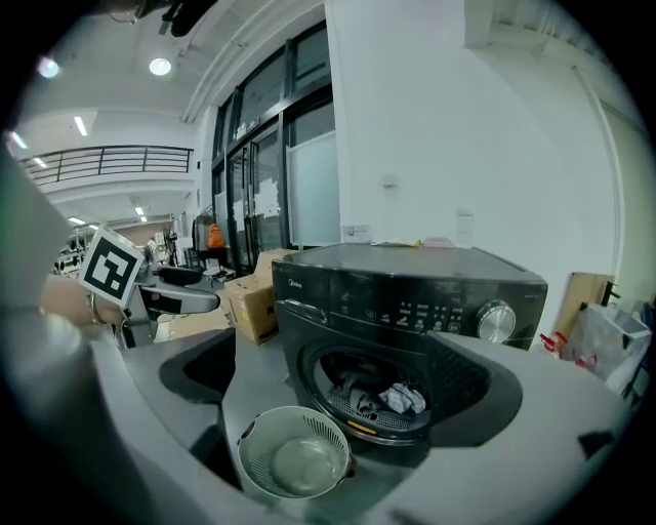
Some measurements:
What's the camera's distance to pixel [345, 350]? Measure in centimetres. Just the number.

30.3

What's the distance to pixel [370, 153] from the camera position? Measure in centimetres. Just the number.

90.1

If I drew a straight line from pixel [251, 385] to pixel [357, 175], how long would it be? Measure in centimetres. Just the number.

155.4

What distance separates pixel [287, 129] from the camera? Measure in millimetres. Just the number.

1587

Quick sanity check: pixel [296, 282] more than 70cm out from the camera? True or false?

false

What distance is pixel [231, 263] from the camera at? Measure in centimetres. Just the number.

294.4

